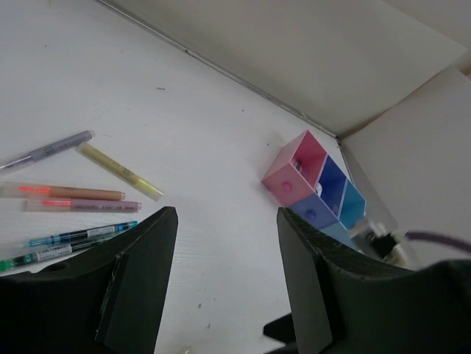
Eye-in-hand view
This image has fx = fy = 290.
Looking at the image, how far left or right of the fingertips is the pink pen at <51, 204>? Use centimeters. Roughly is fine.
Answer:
19 cm to the left
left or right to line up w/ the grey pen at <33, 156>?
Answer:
left
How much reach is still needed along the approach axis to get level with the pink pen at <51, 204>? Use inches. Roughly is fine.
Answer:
about 3 in
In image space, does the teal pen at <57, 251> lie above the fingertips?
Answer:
no
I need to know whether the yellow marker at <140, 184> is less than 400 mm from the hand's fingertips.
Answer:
yes
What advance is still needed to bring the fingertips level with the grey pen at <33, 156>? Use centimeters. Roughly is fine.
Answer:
about 13 cm
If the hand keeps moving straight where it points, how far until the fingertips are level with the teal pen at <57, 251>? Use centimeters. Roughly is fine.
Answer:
about 4 cm
